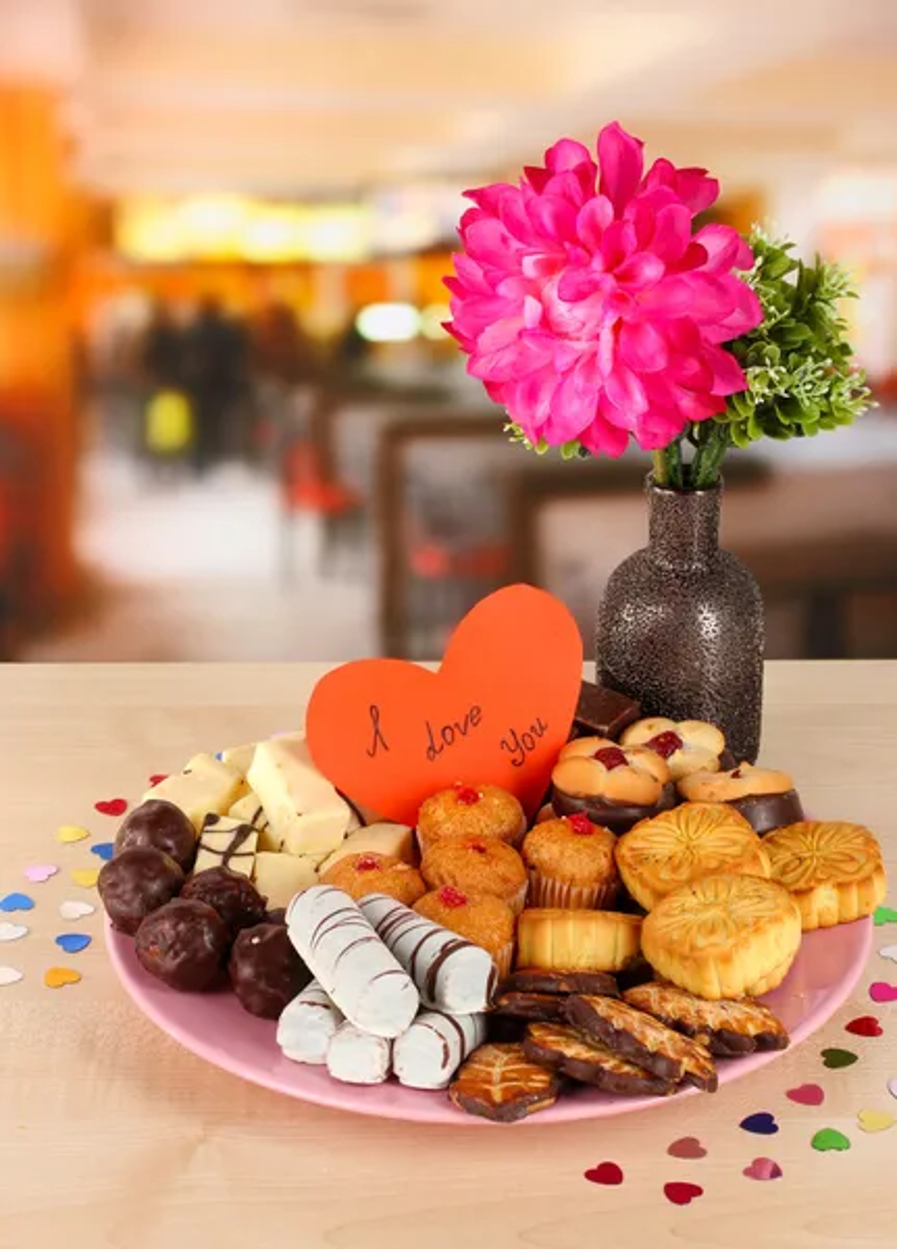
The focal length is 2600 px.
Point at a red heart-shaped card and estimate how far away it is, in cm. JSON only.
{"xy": [454, 710], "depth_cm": 112.3}
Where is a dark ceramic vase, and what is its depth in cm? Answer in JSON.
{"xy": [687, 623], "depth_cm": 116.8}
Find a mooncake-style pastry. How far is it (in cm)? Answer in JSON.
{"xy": [725, 935], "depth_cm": 96.3}
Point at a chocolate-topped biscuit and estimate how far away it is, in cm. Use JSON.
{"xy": [710, 1018], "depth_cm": 94.5}
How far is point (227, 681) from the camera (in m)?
1.398
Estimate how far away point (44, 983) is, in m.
1.043
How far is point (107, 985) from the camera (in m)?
1.043
